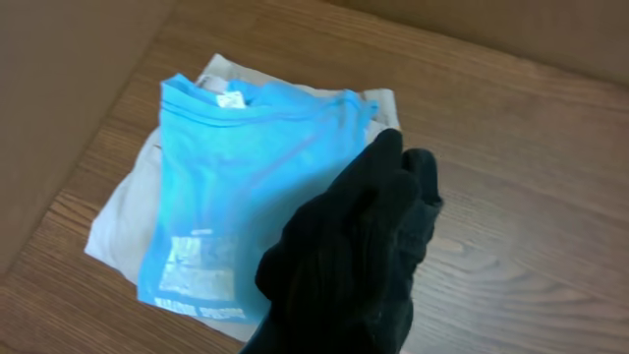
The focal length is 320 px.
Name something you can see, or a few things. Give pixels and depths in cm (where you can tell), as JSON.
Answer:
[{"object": "black T-shirt", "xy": [344, 257]}, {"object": "folded light-blue tee", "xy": [247, 167], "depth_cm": 29.8}, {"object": "cream garment", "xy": [123, 210], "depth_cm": 32.6}, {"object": "small white neck label", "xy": [231, 98], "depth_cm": 32.9}]

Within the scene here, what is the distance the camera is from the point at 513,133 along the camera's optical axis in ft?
1.240

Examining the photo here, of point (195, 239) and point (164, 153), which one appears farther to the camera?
point (164, 153)

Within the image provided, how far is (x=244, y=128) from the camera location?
0.317 metres

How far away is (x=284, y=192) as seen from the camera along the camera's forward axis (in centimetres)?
28.3

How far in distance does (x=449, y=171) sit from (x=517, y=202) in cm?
8.0

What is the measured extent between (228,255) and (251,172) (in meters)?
0.076

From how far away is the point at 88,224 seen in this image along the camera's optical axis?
14.97 inches

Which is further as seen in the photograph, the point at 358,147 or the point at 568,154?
the point at 568,154

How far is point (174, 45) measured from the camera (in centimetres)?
44.7

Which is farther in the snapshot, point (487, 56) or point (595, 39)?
point (487, 56)

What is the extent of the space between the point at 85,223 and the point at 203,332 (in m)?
0.197

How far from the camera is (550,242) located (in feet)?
1.118

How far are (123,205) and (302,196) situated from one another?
0.634 feet

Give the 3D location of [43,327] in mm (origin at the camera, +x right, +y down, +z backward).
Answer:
(-301, 166, -350)

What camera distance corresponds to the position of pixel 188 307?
0.273 metres

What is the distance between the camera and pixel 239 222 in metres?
0.274

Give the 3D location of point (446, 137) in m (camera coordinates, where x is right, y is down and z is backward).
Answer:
(0.157, -0.049, -0.382)
